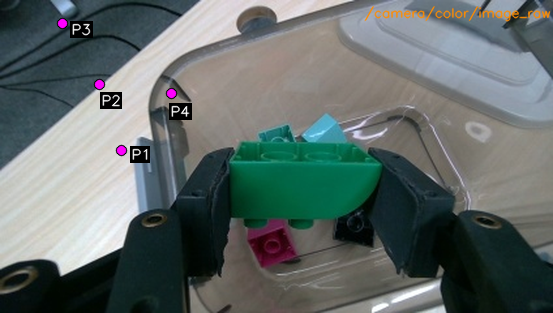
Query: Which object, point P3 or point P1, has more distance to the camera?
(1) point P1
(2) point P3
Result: 2
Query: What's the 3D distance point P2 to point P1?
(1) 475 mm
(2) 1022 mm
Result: 2
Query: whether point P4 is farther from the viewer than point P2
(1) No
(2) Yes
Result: 1
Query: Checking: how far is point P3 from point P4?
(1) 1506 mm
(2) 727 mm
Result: 1
